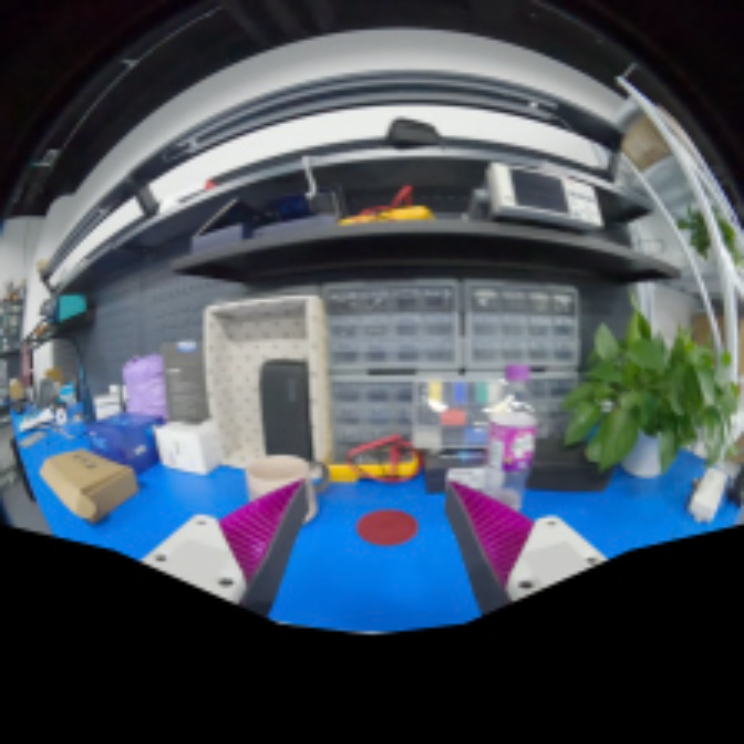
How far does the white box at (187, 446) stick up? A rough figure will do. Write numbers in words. Four inches.
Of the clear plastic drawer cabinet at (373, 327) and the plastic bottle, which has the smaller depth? The plastic bottle.
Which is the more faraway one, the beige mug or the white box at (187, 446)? The white box.
